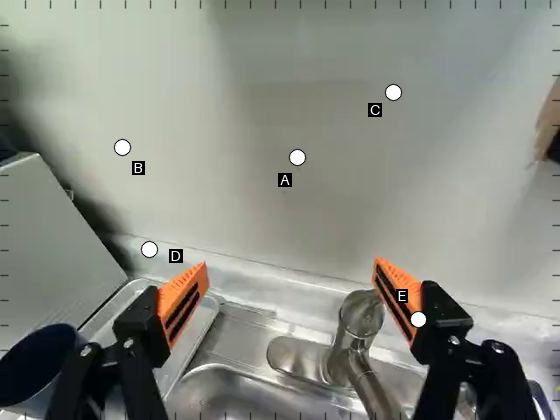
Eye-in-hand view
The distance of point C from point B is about 39.2 centimetres.
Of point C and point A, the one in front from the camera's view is point C.
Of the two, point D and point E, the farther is point D.
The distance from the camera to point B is 33.0 centimetres.
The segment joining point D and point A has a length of 39.8 centimetres.
